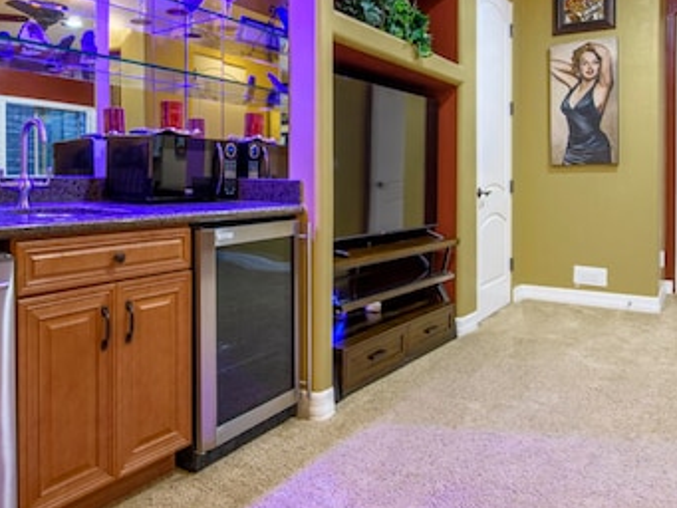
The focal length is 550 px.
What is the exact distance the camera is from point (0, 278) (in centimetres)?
135

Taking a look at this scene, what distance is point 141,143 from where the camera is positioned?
2176mm

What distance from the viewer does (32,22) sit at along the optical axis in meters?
2.11

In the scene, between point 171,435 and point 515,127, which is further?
point 515,127

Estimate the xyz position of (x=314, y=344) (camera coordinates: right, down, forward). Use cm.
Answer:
(-12, 39, 252)

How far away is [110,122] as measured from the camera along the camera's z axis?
2.32 m

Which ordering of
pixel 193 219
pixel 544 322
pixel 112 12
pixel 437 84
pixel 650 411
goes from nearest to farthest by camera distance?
pixel 193 219
pixel 112 12
pixel 650 411
pixel 437 84
pixel 544 322

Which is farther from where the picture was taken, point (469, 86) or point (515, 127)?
point (515, 127)

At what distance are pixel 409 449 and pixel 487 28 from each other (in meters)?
3.17

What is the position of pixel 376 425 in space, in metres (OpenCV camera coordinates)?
(0.15, 0.73, 2.53)

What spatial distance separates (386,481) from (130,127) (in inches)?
73.3

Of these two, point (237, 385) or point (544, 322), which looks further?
point (544, 322)

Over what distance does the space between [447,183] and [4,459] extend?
122 inches

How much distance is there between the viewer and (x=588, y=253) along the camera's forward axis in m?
4.92

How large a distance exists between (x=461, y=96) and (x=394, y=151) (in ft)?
2.67

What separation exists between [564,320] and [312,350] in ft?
8.67

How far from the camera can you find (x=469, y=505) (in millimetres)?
1970

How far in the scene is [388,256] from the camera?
304cm

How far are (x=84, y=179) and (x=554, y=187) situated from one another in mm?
4015

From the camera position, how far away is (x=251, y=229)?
2.15 meters

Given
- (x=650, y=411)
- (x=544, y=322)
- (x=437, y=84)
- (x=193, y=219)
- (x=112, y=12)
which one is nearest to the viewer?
(x=193, y=219)

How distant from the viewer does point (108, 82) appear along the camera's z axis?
241cm

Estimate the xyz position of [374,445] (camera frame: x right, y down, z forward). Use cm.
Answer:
(13, 75, 234)
